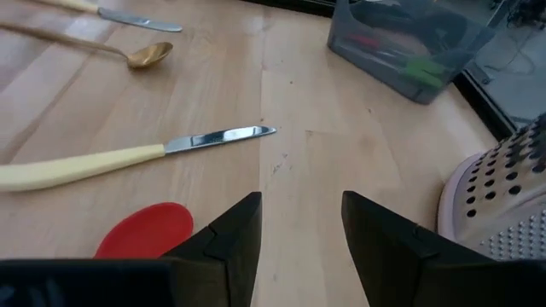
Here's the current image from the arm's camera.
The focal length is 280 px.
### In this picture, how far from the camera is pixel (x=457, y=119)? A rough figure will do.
about 0.36 m

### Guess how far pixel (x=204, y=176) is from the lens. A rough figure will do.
about 0.23 m

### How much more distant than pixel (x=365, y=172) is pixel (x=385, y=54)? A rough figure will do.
about 0.09 m

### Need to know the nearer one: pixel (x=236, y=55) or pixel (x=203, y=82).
pixel (x=203, y=82)

